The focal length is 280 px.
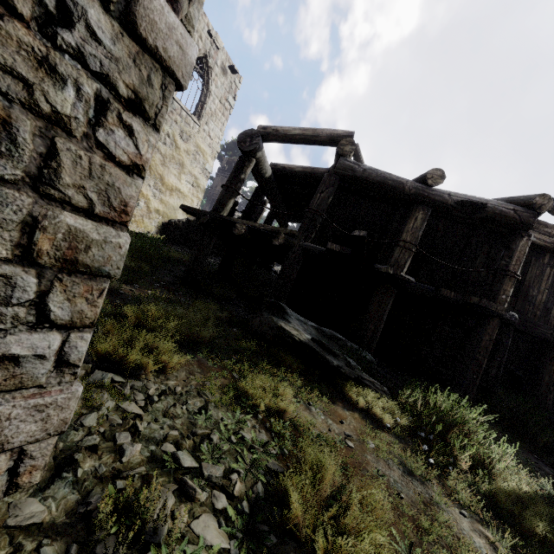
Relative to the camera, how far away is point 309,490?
2150mm

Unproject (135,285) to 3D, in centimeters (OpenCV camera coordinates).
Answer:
(-287, 17, 561)

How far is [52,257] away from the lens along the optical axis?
1.41 meters

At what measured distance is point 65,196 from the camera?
1.42 metres

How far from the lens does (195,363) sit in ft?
12.0

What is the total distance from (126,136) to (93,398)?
2.10 metres

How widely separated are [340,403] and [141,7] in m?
4.77

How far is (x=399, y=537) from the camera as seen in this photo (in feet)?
7.82

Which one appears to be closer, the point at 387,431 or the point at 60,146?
the point at 60,146

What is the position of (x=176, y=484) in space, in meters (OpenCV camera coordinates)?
(-0.73, 1.49, 1.99)

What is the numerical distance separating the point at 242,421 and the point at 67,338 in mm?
1935

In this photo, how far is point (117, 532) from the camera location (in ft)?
5.18

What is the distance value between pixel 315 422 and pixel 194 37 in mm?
16615

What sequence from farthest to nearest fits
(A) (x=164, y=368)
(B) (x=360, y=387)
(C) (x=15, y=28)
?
(B) (x=360, y=387)
(A) (x=164, y=368)
(C) (x=15, y=28)

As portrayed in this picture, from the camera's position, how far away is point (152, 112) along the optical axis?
67.3 inches

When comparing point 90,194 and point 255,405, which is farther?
point 255,405

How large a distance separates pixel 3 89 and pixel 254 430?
122 inches

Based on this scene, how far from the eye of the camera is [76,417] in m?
2.17

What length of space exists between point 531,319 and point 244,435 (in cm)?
936

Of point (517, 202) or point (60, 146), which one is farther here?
point (517, 202)

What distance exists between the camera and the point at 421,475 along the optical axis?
3.42 m

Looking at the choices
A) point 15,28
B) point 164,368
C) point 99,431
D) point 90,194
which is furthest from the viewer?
point 164,368

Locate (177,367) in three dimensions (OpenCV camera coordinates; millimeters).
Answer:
(-1183, 1070, 3277)
